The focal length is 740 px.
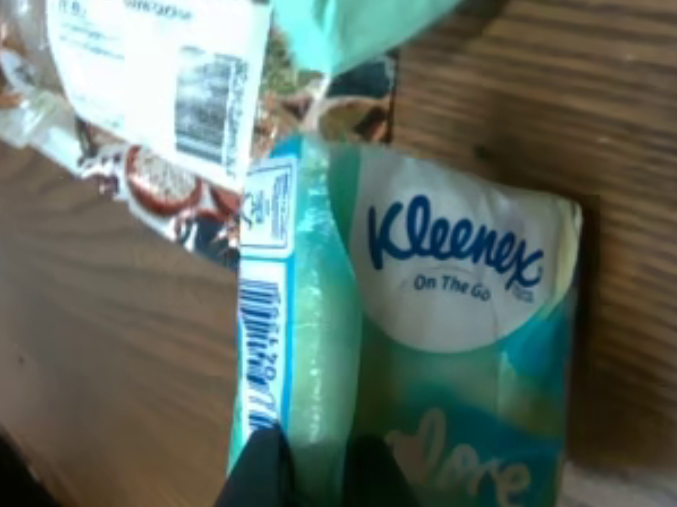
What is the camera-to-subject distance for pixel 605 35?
110 millimetres

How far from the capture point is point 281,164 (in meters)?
0.090

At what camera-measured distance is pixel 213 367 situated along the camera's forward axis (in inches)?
8.88

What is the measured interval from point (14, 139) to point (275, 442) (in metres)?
0.144

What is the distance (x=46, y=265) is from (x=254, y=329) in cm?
23.8

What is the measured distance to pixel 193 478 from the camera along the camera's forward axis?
10.02 inches

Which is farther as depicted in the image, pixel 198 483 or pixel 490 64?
pixel 198 483

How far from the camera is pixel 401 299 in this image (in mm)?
96

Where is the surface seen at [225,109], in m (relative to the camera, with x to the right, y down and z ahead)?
(-0.023, -0.029, 0.145)

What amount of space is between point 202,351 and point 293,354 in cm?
14.4

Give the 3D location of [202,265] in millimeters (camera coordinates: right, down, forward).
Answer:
(-39, 3, 215)

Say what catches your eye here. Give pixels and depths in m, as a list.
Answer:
- Kleenex pack [449, 318]: 0.101 m

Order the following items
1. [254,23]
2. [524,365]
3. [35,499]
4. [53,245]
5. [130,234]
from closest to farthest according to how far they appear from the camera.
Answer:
[524,365] < [254,23] < [130,234] < [53,245] < [35,499]

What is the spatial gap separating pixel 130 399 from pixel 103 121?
0.143 m

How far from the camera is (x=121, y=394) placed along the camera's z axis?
0.282 meters

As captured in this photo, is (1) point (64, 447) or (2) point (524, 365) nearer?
(2) point (524, 365)

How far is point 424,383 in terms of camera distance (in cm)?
10.0

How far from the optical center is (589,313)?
0.413 ft
